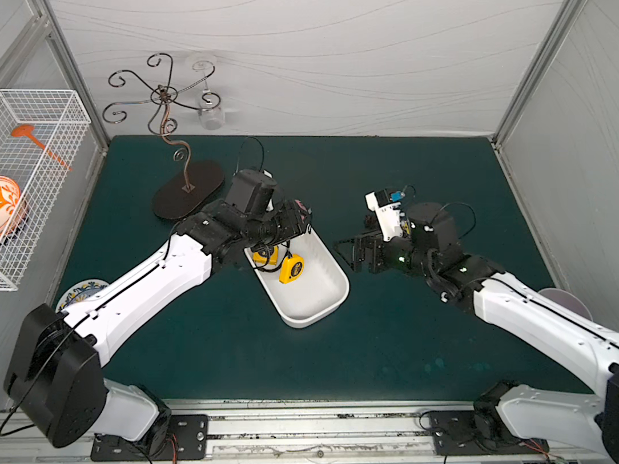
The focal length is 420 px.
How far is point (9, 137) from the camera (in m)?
0.792
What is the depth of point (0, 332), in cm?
81.1
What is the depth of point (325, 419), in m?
0.774
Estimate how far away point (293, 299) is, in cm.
91.2
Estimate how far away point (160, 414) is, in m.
0.643
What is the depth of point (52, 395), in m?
0.415
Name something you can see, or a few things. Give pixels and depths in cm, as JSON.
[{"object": "glass cup", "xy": [211, 115], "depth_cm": 102.7}, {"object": "copper wire stand", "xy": [203, 179], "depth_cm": 108.8}, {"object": "orange spatula", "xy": [21, 130], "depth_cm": 79.4}]
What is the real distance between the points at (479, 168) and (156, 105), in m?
0.894
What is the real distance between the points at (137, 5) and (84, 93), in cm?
29.6
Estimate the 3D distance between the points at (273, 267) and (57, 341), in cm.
54.2
